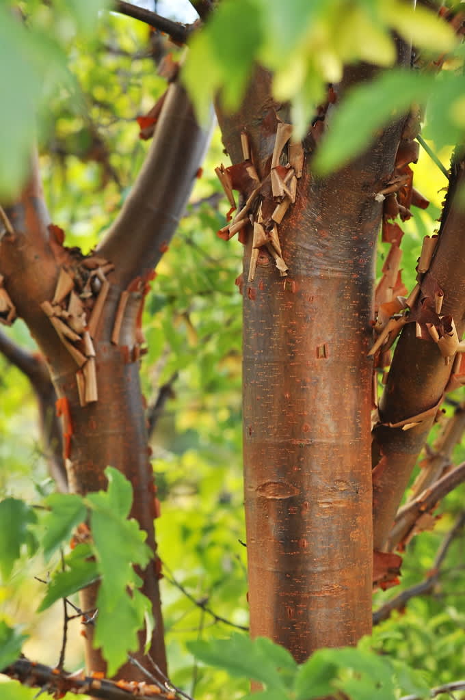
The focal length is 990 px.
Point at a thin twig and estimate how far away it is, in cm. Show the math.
Pixel: (65, 625)
Opposite edges: (62, 551), (62, 667)
Size in pixels = 667 - 551 = 116 px
Actual size ≈ 6.6 cm
Depth = focal length * actual size / size in pixels = 990 * 6.6 / 116 = 56.3 cm
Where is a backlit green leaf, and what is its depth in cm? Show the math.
Pixel: (61, 519)
Opposite edges: (46, 558), (74, 493)
Size in pixels = sqrt((74 - 46)^2 + (558 - 493)^2) = 71 px
Actual size ≈ 3.6 cm
Depth = focal length * actual size / size in pixels = 990 * 3.6 / 71 = 50.2 cm
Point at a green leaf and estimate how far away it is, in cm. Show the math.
Pixel: (118, 571)
Opposite edges: (114, 469), (115, 671)
Size in pixels = sqrt((115 - 114)^2 + (671 - 469)^2) = 202 px
Actual size ≈ 10.1 cm
Depth = focal length * actual size / size in pixels = 990 * 10.1 / 202 = 49.5 cm
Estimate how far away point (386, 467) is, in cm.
73.4
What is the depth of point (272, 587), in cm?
65.6
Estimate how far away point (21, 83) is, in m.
0.374
